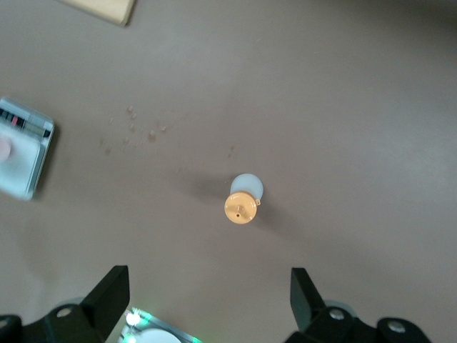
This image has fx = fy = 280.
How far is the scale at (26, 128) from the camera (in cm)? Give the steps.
Physical span ≈ 21.5 cm
Edge pixels: (27, 107), (27, 199)
Apparent span = 199 - 107 = 92 px
Distance from the camera = focal length * physical span / apparent span = 280 * 21.5 / 92 = 65.4 cm
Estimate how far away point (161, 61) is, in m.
0.594
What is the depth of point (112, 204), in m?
0.656
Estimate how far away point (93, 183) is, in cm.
65.5
